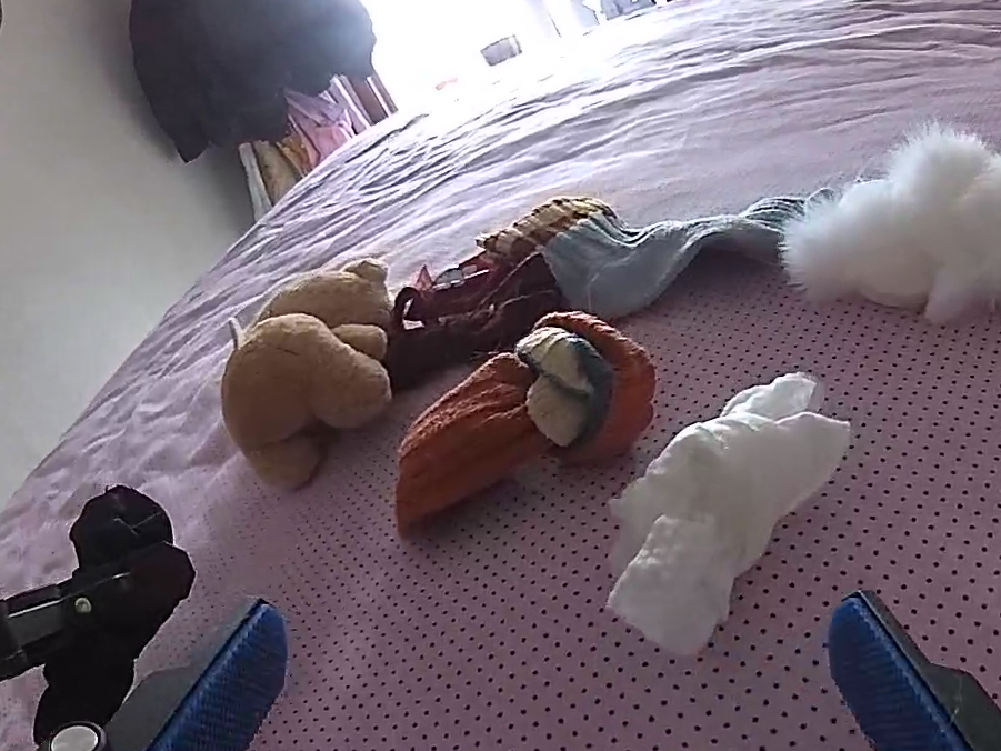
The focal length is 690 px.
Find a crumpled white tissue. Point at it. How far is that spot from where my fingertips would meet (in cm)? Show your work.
Where the fingertips would meet: pixel (557, 598), depth ≈ 12.9 cm
Crumpled white tissue: pixel (724, 519), depth ≈ 14.8 cm
Ahead = object depth - fingertip depth = 14.8 - 12.9 = 1.9 cm
Right of the fingertips ≈ 3.7 cm
Down from the fingertips ≈ -1.2 cm
Straight-line distance = √(ahead² + right² + down²) = √(1.9² + 3.7² + (-1.2)²) = 4.3 cm
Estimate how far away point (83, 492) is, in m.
0.420
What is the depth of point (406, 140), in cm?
97.4
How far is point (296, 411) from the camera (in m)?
0.264
